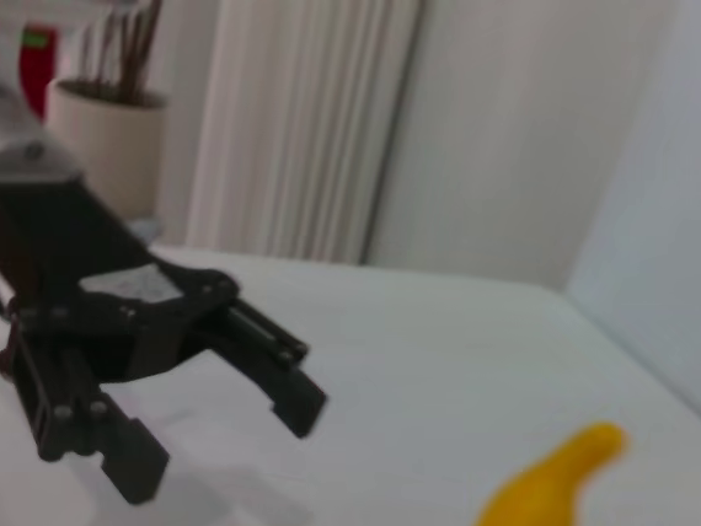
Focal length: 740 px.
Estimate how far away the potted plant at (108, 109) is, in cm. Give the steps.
Real size ≈ 26.7 cm
Endpoints: (47, 109), (165, 109)
Size in the image = 165 - 47 = 118 px
Depth = focal length · real size / size in the image = 740 · 26.7 / 118 = 167.4 cm
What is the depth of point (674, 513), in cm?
44.1
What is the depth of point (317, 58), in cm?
160.4
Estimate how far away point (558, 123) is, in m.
1.090
